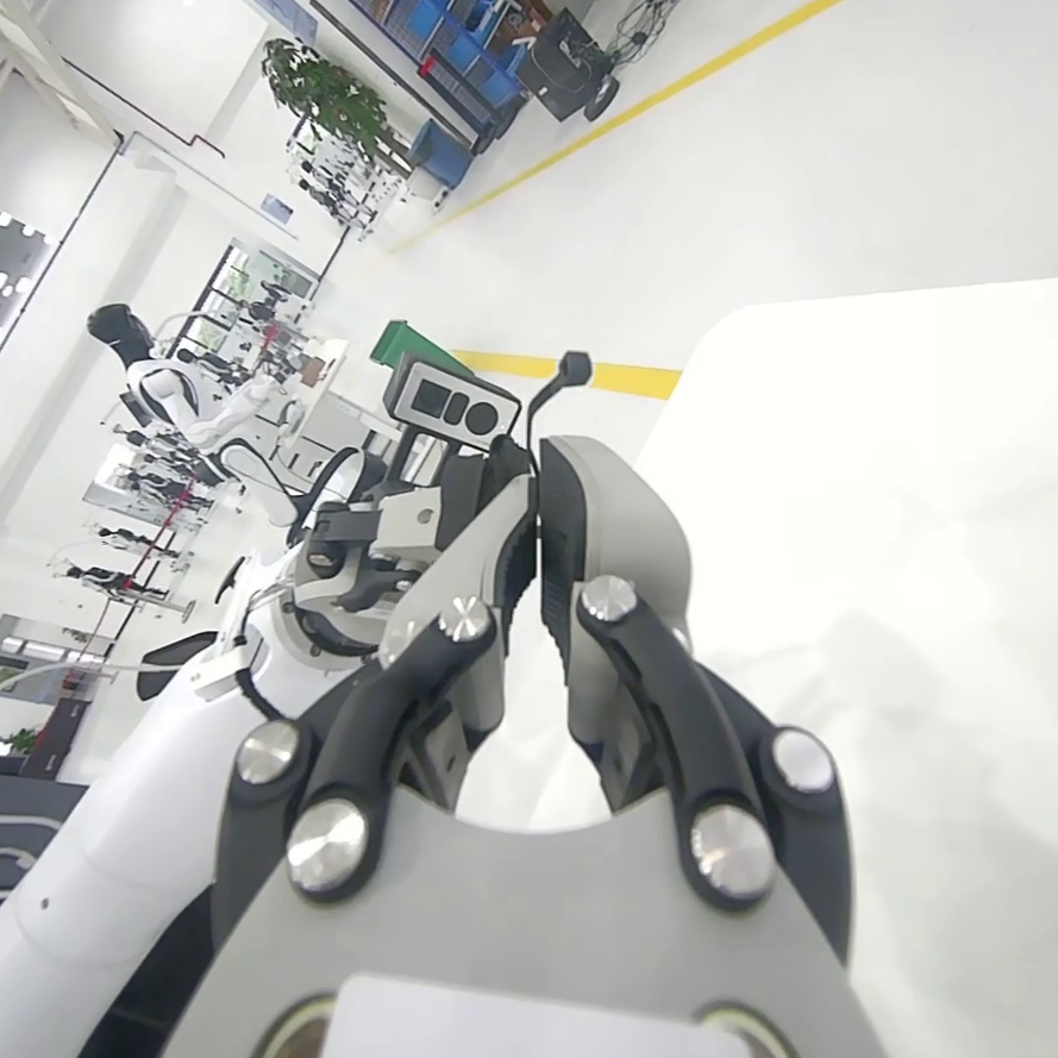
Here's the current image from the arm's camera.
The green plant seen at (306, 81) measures 0.53 metres across.
